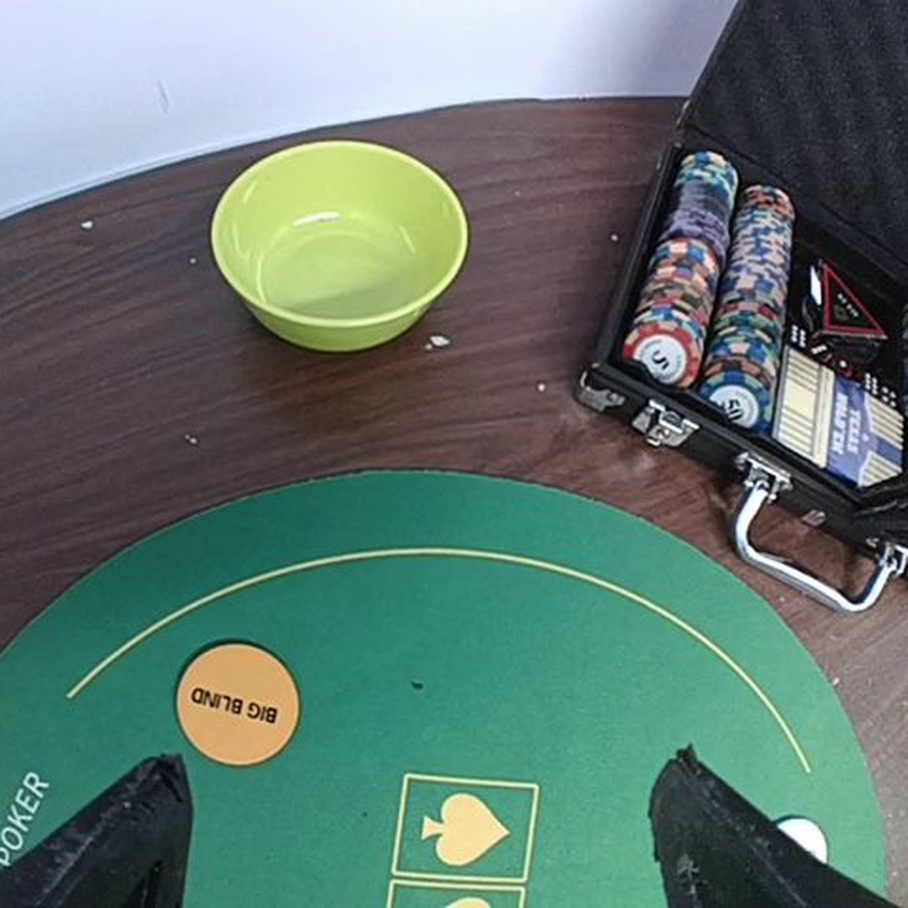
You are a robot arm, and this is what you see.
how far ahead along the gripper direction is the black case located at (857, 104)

Close to 281 mm.

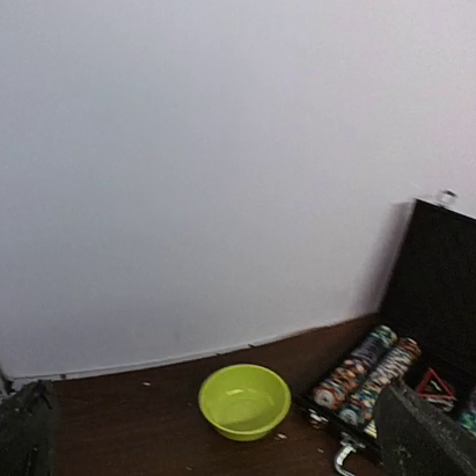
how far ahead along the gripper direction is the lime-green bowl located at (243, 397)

Close to 275 mm.

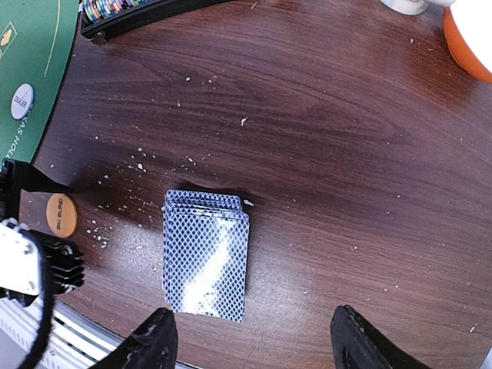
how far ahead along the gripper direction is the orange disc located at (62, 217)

Close to 136 mm.

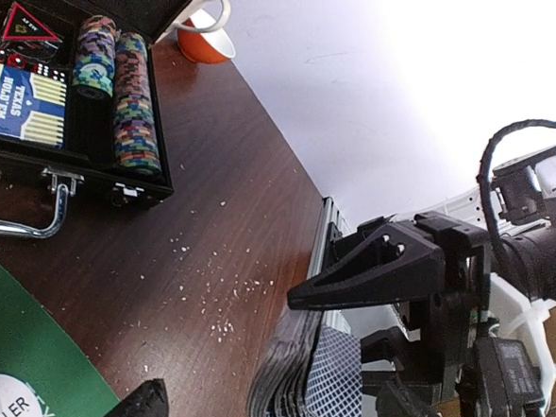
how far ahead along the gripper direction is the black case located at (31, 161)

Close to 95 mm.

